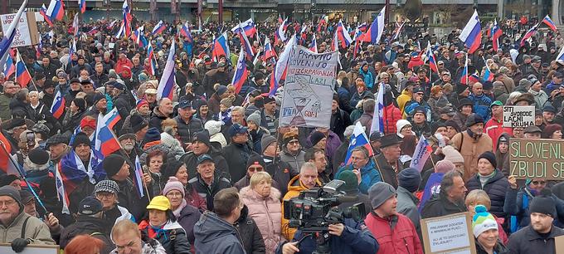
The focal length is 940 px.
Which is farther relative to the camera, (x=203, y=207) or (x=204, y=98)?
(x=204, y=98)

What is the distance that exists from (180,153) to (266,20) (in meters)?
49.3

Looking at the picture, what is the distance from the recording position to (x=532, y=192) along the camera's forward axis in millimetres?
7773

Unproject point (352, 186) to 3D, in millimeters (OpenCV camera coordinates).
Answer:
(505, 427, 6777)

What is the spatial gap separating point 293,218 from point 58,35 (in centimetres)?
2751

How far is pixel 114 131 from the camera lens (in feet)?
35.9

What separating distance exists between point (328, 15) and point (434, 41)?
1015 inches

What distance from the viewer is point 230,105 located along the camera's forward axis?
1256cm

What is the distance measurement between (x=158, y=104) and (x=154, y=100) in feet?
4.20

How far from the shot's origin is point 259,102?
1304cm

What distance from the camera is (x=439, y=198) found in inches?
286

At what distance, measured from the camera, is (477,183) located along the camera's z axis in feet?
27.3

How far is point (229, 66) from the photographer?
19.4 m

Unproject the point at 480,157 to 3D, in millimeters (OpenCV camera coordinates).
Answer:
(1763, 269, 8344)

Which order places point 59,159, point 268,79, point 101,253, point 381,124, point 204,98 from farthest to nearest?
point 268,79
point 204,98
point 381,124
point 59,159
point 101,253

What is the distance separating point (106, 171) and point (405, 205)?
2557mm

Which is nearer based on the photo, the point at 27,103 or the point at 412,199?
the point at 412,199

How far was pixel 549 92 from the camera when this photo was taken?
51.3 feet

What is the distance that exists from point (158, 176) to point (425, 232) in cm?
320

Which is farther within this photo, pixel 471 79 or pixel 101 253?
pixel 471 79

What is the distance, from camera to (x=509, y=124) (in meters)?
10.7

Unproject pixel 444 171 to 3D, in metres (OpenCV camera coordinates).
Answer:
(1.38, 0.38, 8.00)

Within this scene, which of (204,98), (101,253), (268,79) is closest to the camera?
(101,253)
